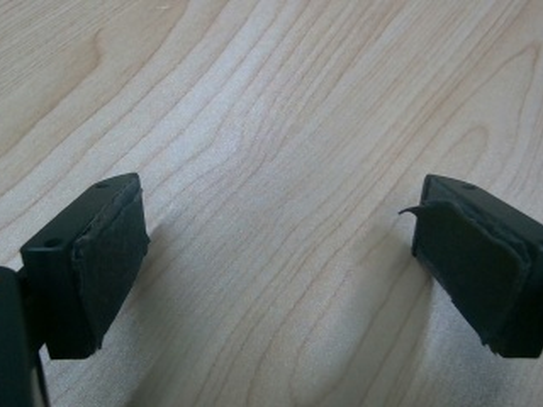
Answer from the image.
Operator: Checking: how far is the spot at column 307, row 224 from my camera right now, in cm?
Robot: approx. 10.9 cm
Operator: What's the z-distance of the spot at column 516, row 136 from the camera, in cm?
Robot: approx. 12.8 cm
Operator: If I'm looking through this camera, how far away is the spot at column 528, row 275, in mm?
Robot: approx. 64 mm
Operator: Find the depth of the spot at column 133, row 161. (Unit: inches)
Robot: approx. 4.4 in
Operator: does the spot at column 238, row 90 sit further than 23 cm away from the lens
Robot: no
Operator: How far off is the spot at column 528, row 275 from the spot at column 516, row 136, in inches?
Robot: approx. 3.3 in
